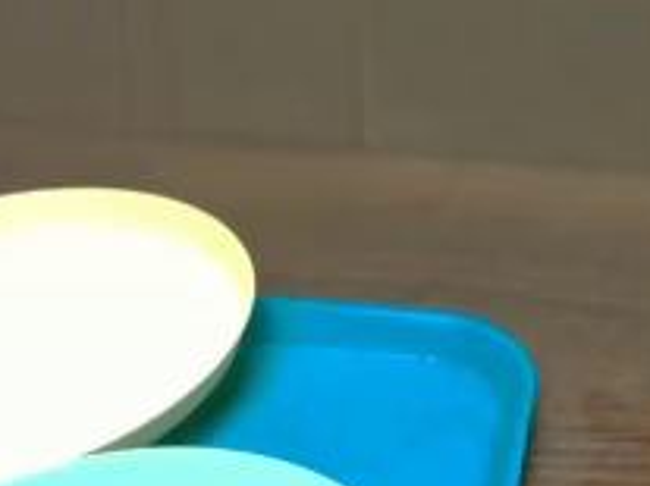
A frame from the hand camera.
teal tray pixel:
(434, 399)
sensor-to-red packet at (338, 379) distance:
not in this picture
